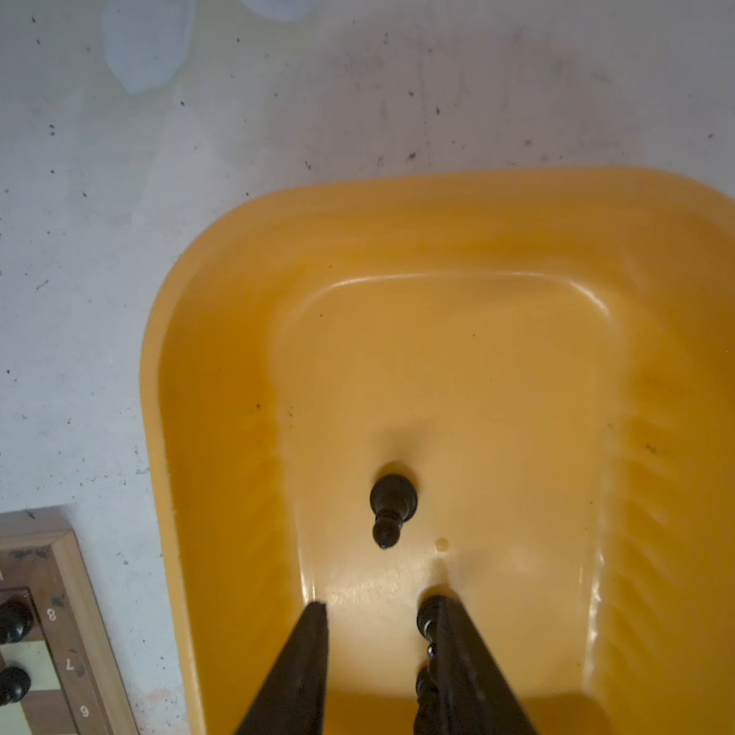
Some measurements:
Placing a thin print of this photo face down on a lightbox and looking down through the paper, which side would the black chessman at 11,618 appear on: left or right? -> Right.
Swinging the camera left or right would put the yellow tray at 547,340 closer to the centre of view. Which is it? -> Right.
Facing the lens head-on, would the yellow tray at 547,340 be off to your right or left? -> Left.
